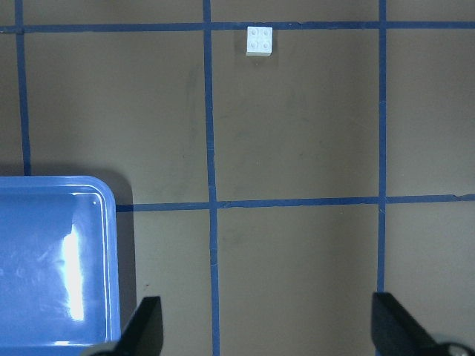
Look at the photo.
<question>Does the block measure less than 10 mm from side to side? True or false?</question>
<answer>False</answer>
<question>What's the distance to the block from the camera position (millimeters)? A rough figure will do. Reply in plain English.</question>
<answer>Estimated at 440 mm.</answer>
